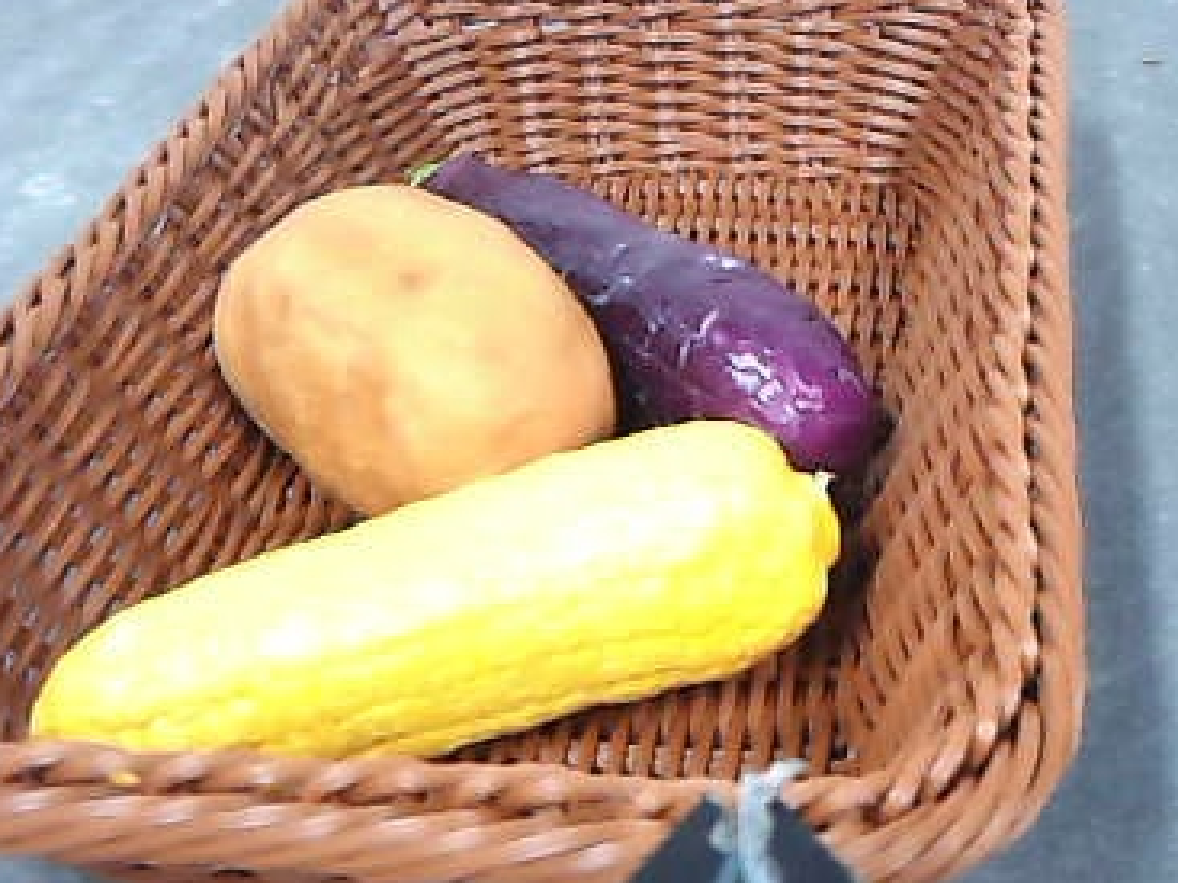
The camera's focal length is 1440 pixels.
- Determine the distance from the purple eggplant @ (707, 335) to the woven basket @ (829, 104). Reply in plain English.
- The distance separating the purple eggplant @ (707, 335) and the woven basket @ (829, 104) is roughly 14.1 centimeters.
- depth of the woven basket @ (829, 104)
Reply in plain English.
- From where the picture was taken, the woven basket @ (829, 104) is about 38.2 centimeters away.
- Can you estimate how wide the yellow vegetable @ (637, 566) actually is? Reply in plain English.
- The span of the yellow vegetable @ (637, 566) from edge to edge is 3.9 centimeters.
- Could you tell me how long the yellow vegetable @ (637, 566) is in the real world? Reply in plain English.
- The maximum extent of the yellow vegetable @ (637, 566) is roughly 12.9 centimeters.
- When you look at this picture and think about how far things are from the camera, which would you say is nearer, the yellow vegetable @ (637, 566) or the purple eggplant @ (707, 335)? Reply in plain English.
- From the camera's viewpoint, the closer of the yellow vegetable @ (637, 566) and the purple eggplant @ (707, 335) is the yellow vegetable.
